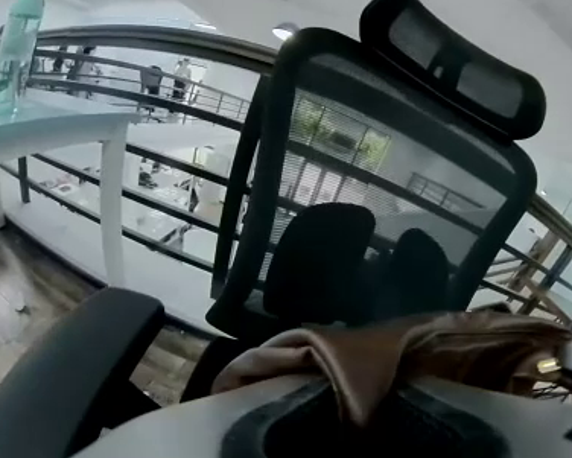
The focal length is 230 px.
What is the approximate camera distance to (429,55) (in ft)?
0.917

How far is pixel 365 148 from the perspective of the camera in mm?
318

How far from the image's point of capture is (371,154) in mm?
319

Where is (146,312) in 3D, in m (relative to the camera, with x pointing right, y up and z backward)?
(-0.135, -0.075, -0.205)

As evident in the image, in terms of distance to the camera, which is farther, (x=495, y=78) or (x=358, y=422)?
(x=495, y=78)

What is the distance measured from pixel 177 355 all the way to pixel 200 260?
357 mm

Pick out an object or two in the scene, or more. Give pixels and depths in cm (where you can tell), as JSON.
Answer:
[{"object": "bag", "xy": [458, 344]}, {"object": "chair", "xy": [387, 163], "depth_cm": 31.8}]

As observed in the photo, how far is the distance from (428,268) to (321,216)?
205 mm

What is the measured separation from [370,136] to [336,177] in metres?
0.081

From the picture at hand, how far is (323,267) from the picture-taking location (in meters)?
0.347

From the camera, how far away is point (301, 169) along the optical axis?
1.079ft

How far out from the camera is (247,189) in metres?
0.719

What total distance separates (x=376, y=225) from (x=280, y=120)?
8.25 inches

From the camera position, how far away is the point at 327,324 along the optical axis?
0.369 m

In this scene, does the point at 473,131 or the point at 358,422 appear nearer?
the point at 358,422

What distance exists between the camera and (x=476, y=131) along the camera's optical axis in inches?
11.38

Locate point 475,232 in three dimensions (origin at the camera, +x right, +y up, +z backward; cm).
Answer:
(33.0, 0.1, -31.5)

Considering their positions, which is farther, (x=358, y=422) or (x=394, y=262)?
(x=394, y=262)
